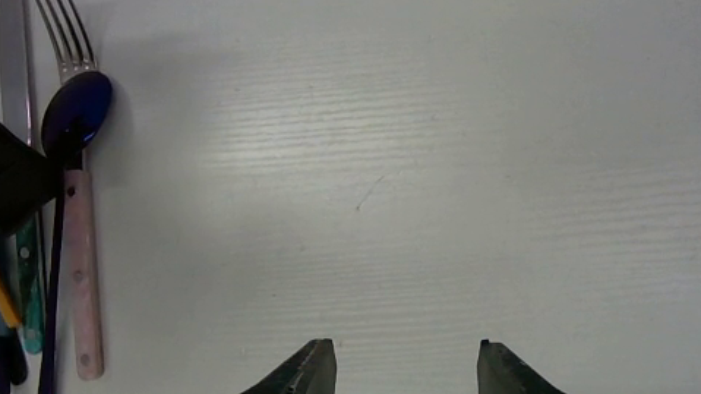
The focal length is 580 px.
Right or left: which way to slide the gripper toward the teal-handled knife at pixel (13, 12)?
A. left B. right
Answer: A
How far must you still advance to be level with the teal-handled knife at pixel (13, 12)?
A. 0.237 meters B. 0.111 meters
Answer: A
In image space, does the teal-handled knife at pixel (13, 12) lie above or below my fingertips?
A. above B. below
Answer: A
